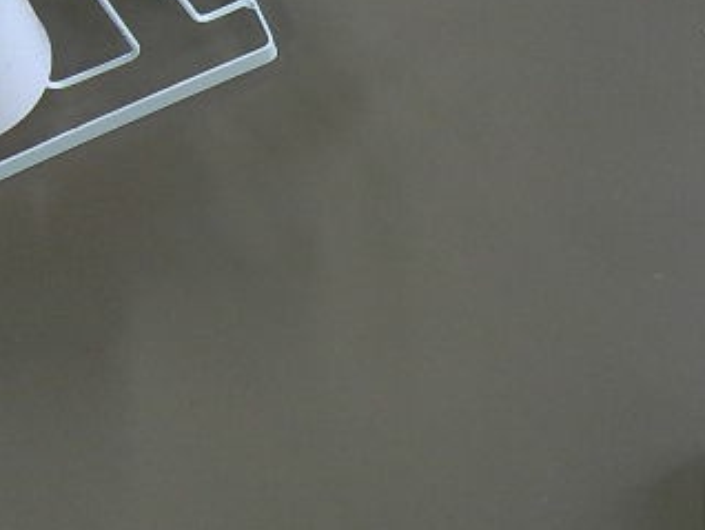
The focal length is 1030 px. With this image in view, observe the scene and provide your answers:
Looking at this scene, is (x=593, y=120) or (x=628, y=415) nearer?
(x=628, y=415)

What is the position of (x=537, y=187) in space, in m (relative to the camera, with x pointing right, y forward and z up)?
(0.086, 0.472, 0.036)

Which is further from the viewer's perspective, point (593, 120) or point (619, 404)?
point (593, 120)

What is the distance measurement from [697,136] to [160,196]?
0.251m

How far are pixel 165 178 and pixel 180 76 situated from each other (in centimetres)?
5.0

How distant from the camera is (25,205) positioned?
49.0cm

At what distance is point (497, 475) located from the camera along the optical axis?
1.462 ft

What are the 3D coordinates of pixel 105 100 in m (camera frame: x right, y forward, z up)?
(-0.113, 0.496, 0.076)

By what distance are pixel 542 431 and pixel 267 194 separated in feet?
0.539

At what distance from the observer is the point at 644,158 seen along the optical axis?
471 mm

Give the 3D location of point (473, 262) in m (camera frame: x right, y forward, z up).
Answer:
(0.055, 0.467, 0.001)

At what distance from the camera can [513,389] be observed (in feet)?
1.487

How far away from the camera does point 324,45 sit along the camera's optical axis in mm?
495

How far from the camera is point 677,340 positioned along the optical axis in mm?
452

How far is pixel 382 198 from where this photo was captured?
0.477 meters

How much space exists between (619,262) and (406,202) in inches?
4.00

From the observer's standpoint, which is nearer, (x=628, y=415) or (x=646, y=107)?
(x=628, y=415)

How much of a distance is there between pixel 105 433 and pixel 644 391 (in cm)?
23.4

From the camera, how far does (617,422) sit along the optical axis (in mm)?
446

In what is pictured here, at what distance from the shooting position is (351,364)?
0.461 m

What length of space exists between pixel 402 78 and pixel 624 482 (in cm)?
21.1
